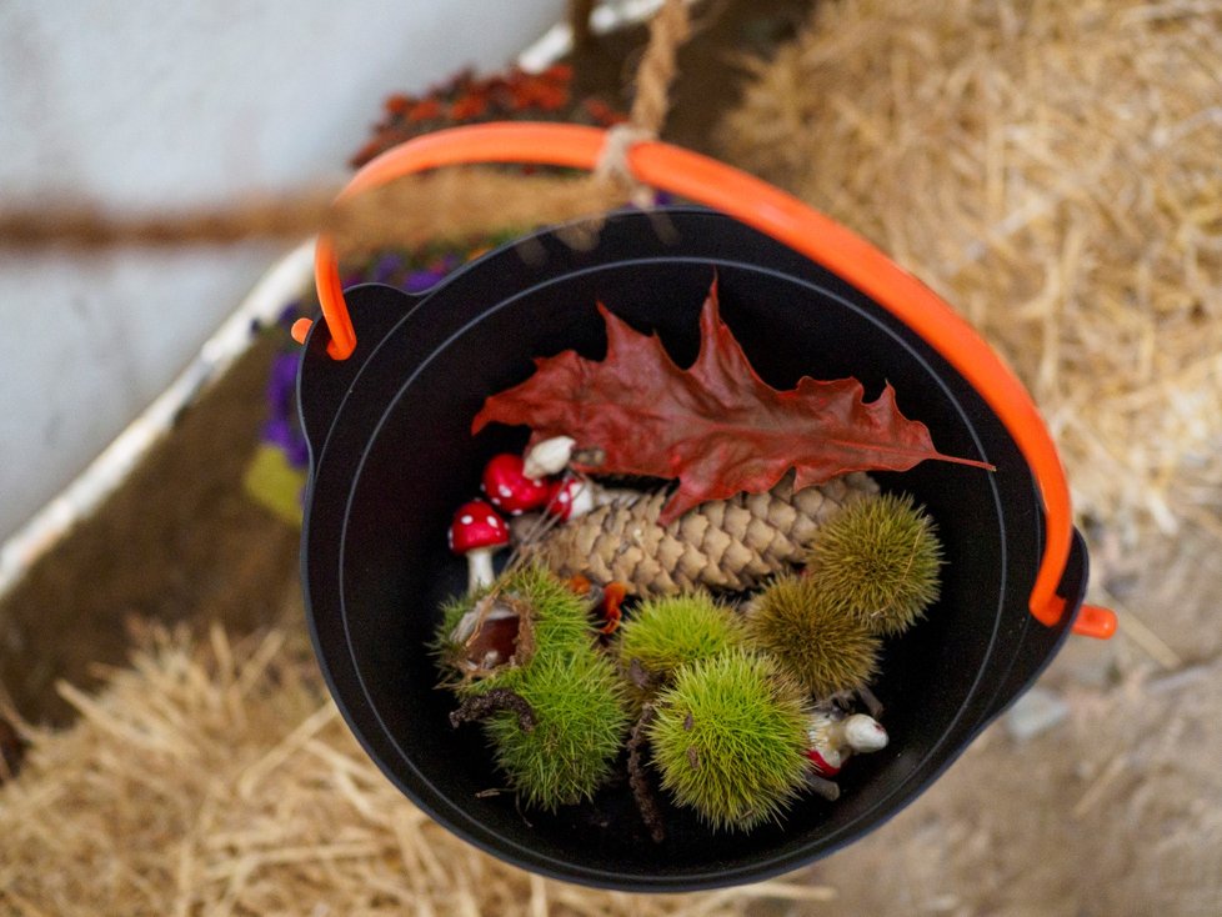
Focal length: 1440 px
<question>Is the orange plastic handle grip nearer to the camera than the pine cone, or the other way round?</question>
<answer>the orange plastic handle grip</answer>
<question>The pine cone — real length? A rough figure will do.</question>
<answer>115 mm</answer>
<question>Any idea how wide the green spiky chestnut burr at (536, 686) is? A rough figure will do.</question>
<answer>50 mm</answer>
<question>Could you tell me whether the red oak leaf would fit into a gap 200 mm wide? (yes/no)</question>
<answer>yes</answer>
